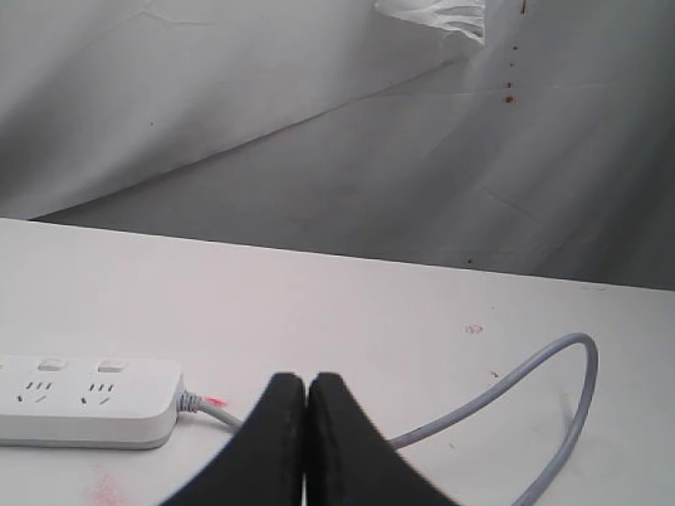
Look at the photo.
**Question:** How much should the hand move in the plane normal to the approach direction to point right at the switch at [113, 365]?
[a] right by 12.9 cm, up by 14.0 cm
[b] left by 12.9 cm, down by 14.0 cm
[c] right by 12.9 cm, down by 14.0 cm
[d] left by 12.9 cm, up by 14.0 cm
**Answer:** [b]

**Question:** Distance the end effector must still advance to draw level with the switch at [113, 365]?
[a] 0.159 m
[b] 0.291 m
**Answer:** [b]

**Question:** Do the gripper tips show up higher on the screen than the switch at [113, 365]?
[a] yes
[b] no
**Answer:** [b]

